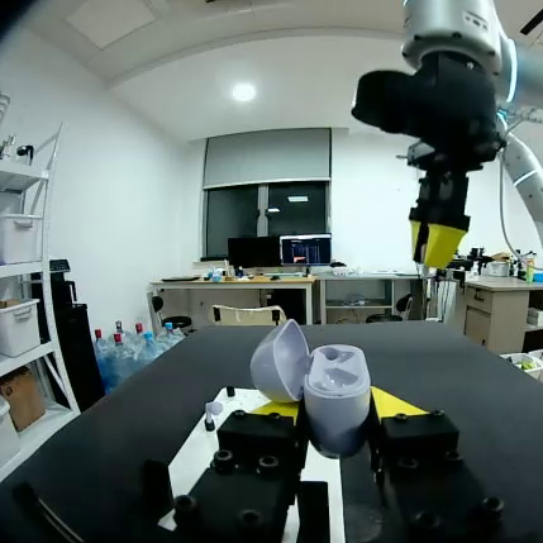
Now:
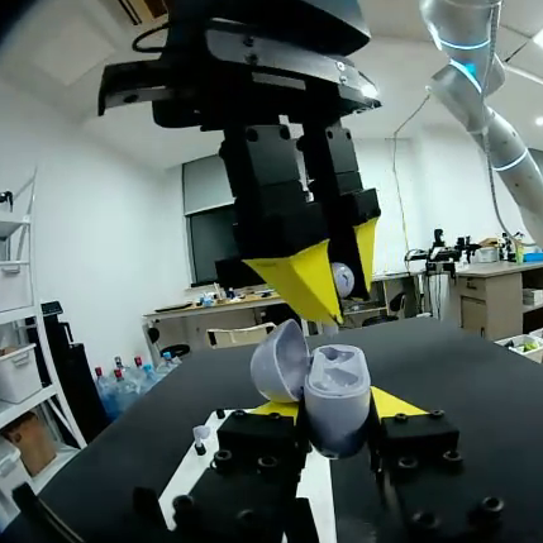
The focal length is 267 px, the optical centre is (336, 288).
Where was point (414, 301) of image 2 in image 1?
[420, 305]
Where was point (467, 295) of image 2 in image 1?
[473, 306]
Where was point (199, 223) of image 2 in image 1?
[217, 198]
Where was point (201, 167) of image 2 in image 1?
[226, 144]
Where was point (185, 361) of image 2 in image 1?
[188, 336]
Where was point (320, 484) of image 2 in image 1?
[330, 468]
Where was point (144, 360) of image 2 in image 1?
[145, 327]
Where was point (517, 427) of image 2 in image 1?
[513, 436]
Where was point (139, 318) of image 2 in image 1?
[145, 285]
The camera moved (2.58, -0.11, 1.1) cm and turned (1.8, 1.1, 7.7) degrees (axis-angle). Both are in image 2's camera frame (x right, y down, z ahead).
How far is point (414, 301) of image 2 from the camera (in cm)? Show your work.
In image 1: (420, 305)
Lens distortion: small
Corrected for the turn = (420, 305) rotated by (-1.8, -1.1, -7.7) degrees = (417, 302)
Parallax in x = 417 − 414 = 3 px, too small to triangulate
Estimated depth ≈ 246.6 cm
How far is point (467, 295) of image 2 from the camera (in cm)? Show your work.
In image 1: (473, 306)
Lens distortion: too large to triangulate
Estimated depth ≈ 180.5 cm
